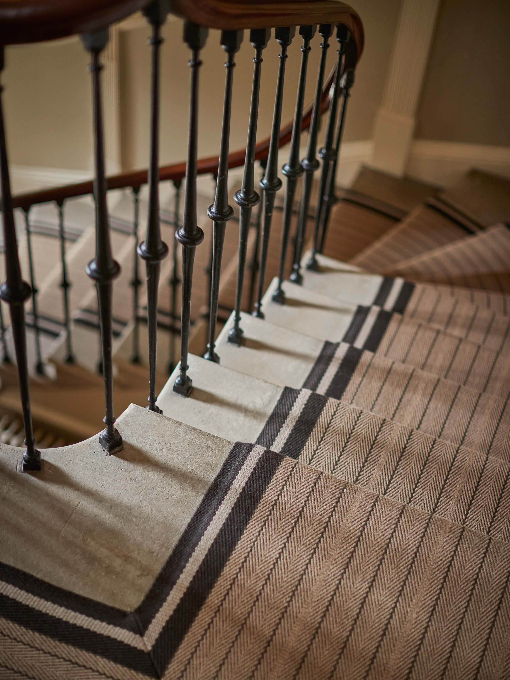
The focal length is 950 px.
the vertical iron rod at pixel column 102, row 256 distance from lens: 1.668 m.
